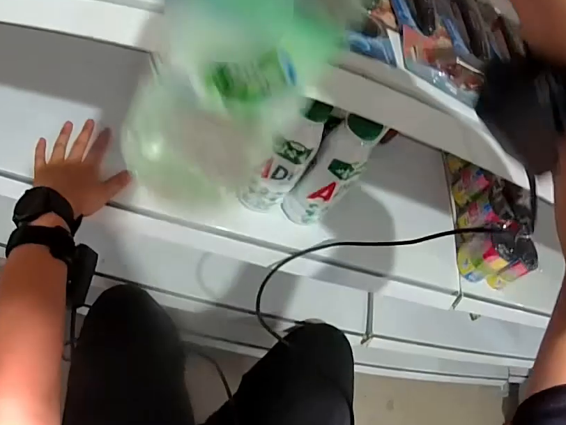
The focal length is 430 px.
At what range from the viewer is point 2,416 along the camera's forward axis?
23.2 cm

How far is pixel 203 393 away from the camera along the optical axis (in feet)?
5.54

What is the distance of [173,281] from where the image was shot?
789 mm

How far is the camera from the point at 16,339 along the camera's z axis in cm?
27.6

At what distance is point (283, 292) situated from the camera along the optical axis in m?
0.84

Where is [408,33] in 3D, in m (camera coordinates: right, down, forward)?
(0.127, -0.164, 0.368)

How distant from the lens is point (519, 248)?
63.4cm

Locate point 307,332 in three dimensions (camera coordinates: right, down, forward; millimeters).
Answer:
(57, 239, 844)

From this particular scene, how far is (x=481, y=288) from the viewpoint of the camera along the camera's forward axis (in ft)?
2.27

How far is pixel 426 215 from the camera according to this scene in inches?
27.63

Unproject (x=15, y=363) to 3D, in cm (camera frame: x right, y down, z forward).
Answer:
(-19.5, 11.8, 26.2)

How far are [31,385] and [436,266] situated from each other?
1.929ft

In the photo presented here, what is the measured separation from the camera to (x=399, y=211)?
0.68 m
